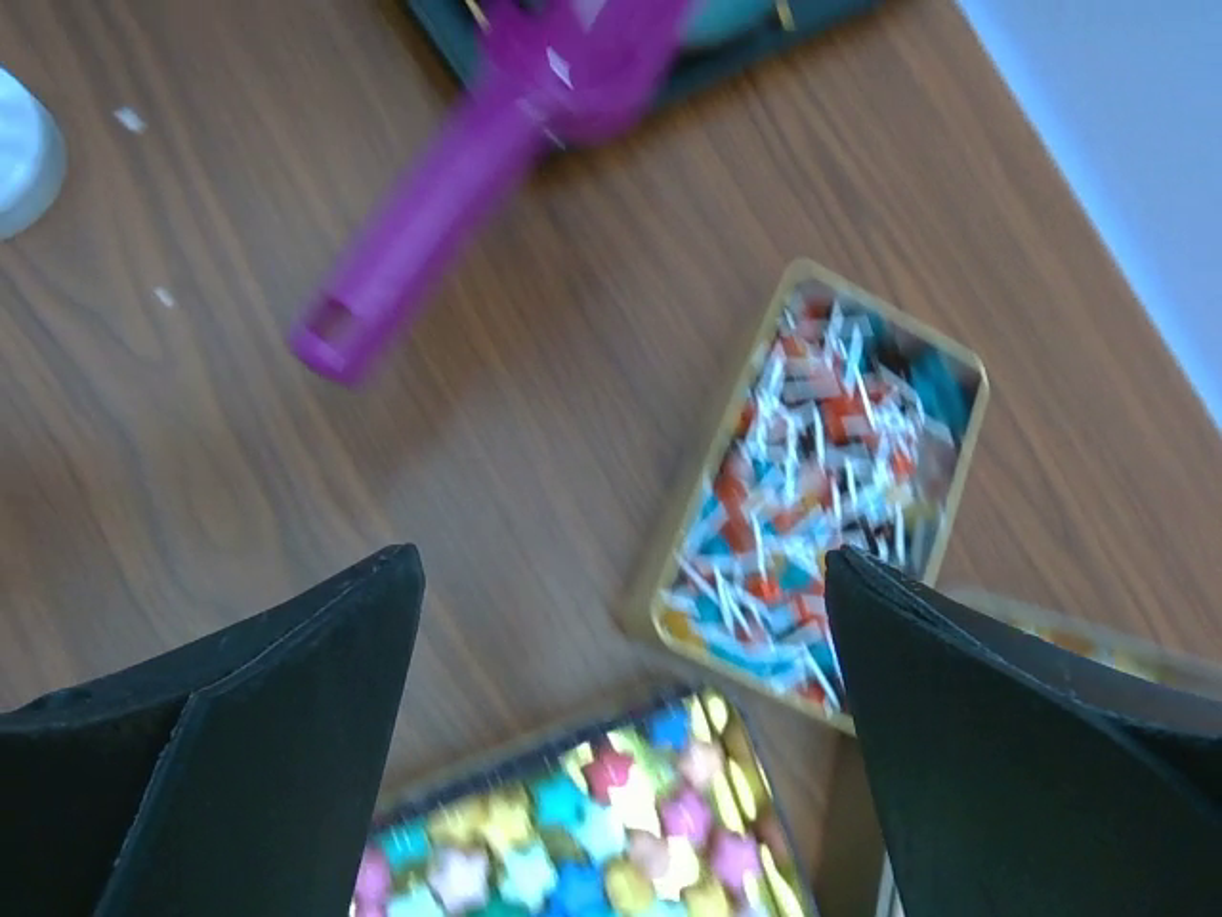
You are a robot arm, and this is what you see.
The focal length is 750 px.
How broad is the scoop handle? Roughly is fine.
26 mm.
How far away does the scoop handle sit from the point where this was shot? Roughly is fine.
238 mm.
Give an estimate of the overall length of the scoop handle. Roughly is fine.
109 mm.
